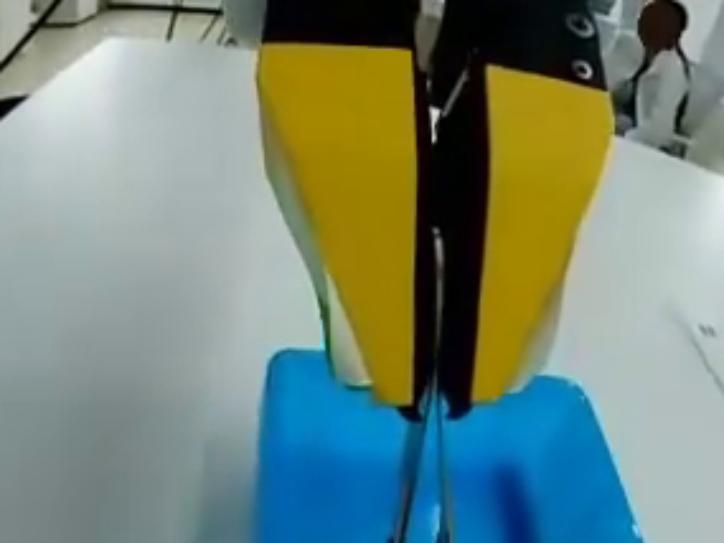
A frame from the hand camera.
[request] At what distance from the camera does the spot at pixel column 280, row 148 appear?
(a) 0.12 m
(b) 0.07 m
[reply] (b)
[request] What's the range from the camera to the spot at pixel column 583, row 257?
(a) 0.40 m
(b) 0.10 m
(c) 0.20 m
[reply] (a)
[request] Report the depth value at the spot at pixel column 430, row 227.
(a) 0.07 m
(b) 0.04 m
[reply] (a)
